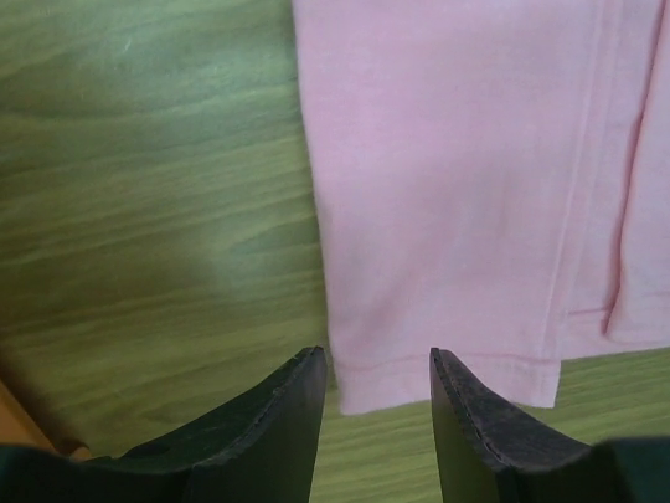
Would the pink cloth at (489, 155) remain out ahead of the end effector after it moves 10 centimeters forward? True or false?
False.
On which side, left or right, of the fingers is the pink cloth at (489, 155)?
Right.
